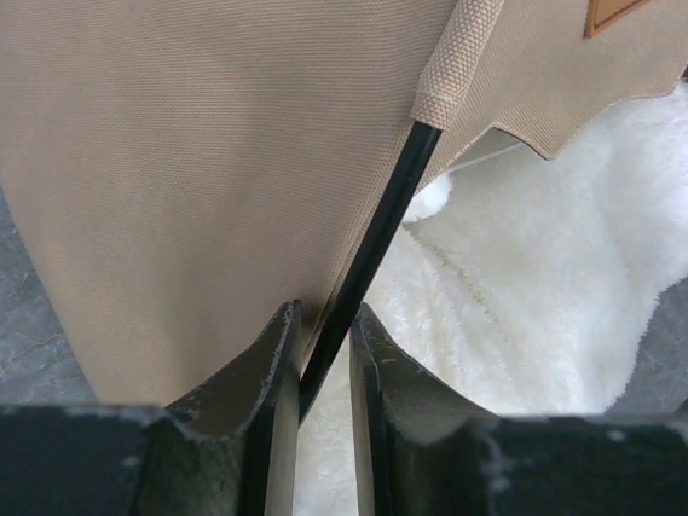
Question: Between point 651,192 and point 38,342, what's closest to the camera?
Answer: Point 651,192

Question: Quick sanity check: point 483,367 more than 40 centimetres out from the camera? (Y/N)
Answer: N

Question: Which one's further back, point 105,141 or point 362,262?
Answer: Point 105,141

